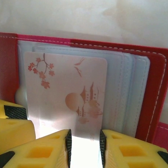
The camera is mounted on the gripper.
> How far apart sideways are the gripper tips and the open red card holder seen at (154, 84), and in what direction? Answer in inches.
right by 1.4 inches
